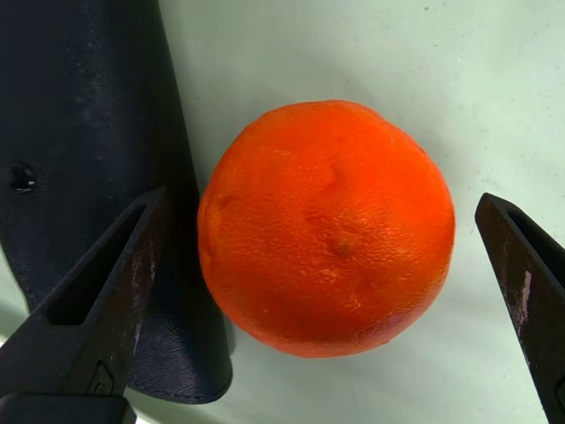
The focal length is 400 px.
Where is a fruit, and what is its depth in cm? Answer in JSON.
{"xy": [326, 214], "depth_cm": 8.6}
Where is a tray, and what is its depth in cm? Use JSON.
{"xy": [526, 87], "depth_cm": 14.8}
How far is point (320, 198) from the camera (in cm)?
8.6
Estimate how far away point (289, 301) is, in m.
0.091
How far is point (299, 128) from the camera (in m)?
0.091
